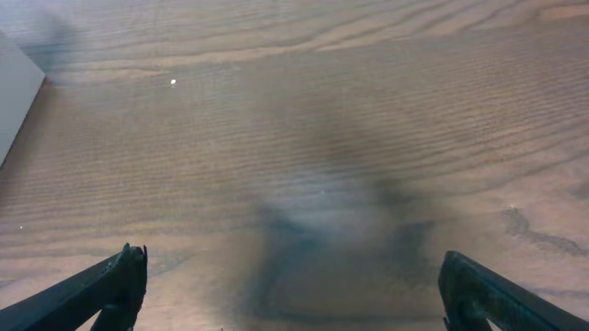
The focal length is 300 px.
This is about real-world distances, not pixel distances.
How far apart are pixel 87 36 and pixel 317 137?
0.291 meters

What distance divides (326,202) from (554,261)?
14.0cm

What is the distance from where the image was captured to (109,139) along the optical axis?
0.820 feet

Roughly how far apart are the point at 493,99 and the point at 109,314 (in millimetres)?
285

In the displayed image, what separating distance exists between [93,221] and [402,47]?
300mm

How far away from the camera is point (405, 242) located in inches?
7.45

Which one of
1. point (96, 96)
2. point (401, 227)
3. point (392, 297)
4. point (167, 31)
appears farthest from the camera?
point (167, 31)

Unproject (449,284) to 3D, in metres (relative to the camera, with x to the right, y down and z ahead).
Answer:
(0.048, 0.037, 0.090)

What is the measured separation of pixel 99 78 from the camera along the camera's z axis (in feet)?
0.952

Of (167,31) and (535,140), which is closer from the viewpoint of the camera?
(535,140)

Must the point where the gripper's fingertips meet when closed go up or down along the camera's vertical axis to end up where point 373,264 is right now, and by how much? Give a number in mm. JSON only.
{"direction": "down", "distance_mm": 27}

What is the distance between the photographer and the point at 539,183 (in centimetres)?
20.3

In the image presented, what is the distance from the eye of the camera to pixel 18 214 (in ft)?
0.719

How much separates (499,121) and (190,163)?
0.243 meters

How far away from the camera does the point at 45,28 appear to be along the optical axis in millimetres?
342

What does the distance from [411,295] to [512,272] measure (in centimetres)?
6.2

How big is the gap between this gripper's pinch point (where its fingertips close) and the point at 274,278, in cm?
9.7

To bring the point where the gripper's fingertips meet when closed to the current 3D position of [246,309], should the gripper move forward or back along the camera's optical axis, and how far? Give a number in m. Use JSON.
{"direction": "forward", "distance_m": 0.081}

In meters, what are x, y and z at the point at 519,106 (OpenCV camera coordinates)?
(0.183, -0.047, 0.237)

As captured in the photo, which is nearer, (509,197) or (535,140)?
(509,197)

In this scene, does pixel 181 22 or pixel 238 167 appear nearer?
pixel 238 167

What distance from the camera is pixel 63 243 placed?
205 millimetres

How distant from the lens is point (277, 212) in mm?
206

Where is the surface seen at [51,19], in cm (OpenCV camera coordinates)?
(-28.5, -17.1, 35.0)

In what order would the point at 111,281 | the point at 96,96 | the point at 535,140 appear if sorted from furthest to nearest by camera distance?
the point at 96,96, the point at 535,140, the point at 111,281

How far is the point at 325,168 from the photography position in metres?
0.221

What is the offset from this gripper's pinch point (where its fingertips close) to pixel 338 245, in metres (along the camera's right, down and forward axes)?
(0.030, 0.018, 0.096)
